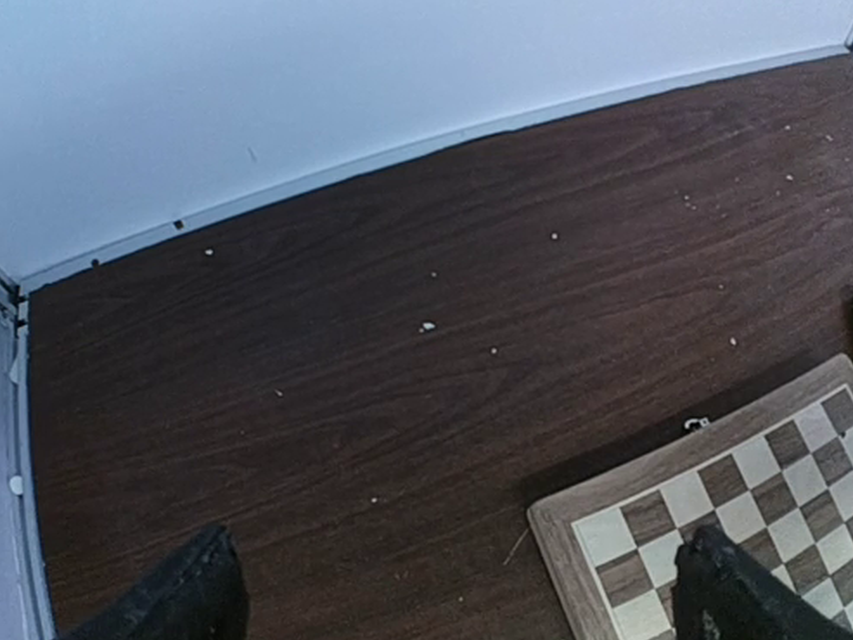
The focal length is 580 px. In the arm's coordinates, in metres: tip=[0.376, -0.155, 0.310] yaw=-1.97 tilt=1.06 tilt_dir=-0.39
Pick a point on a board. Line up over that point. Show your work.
Board: pixel (803, 478)
Where the gripper would land: (467, 615)
Error right in the image ~ 0.243 m
Error up in the image ~ 0.071 m
Image right, in the arm's axes = (cos(yaw), sin(yaw)) = (cos(-1.97), sin(-1.97)) = (-0.389, -0.921)
Image up, in the arm's axes = (-sin(yaw), cos(yaw)) = (0.921, -0.389)
Move = error right * image right + error up * image up = 0.243 * (-0.389, -0.921) + 0.071 * (0.921, -0.389) = (-0.029, -0.251) m
Target = tip + move = (0.376, -0.155) + (-0.029, -0.251) = (0.347, -0.406) m
Length of the move = sqrt((-0.029)**2 + (-0.251)**2) = 0.253 m
Lined up before the move (within 0.02 m)? 0.253 >= 0.02, so no
